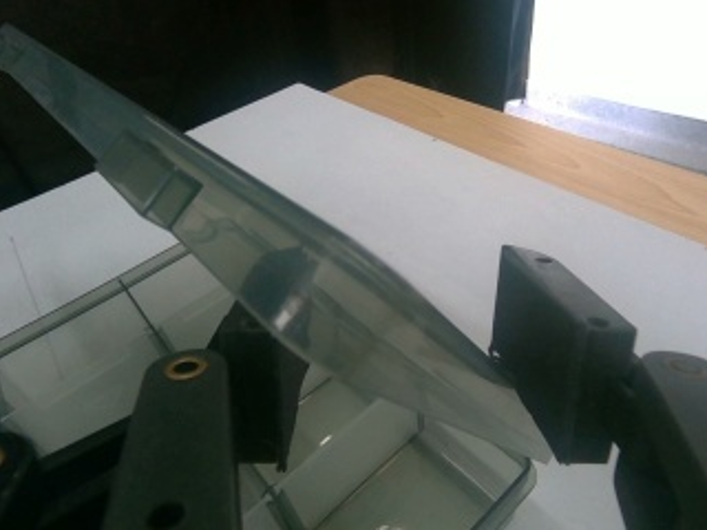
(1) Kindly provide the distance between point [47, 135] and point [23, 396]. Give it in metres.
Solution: 0.991 m.
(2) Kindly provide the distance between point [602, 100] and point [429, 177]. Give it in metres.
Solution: 1.593 m.
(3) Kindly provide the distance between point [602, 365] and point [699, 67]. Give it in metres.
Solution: 1.766 m.
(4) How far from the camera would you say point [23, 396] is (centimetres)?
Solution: 22.2 cm.
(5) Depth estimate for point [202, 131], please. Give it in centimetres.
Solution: 45.3 cm.
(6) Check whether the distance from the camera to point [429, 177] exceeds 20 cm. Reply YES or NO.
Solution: YES.
